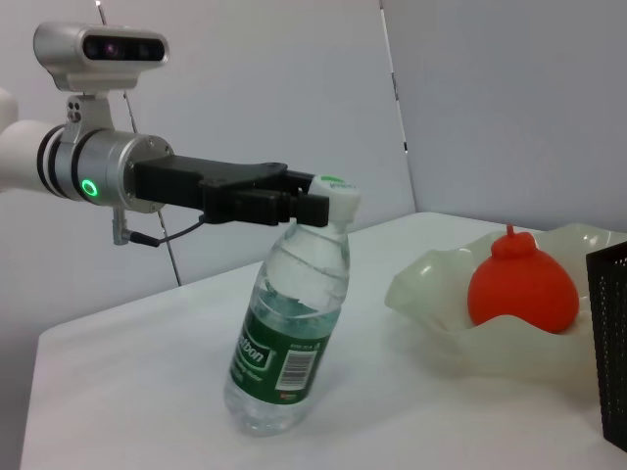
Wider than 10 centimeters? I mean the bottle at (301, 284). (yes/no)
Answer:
no
